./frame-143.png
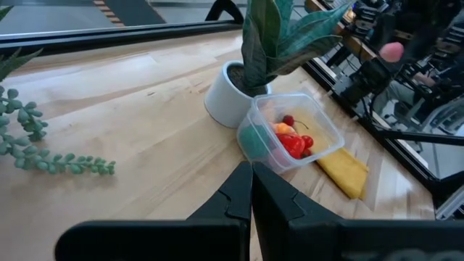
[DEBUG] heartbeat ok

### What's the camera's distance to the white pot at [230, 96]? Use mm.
366 millimetres

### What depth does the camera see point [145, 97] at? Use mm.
358 millimetres

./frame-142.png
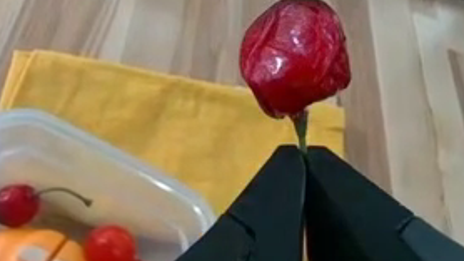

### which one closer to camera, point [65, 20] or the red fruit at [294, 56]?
the red fruit at [294, 56]

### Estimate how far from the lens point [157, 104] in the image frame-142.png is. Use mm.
375 millimetres

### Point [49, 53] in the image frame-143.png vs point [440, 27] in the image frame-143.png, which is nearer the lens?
point [49, 53] in the image frame-143.png

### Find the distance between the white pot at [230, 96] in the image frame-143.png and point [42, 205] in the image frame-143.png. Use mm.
263 millimetres

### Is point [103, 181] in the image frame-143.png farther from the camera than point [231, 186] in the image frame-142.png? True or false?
false

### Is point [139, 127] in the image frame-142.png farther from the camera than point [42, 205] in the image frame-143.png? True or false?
true

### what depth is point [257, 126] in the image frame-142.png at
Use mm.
396 millimetres

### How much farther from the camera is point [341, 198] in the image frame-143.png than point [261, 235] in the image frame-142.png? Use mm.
388 millimetres

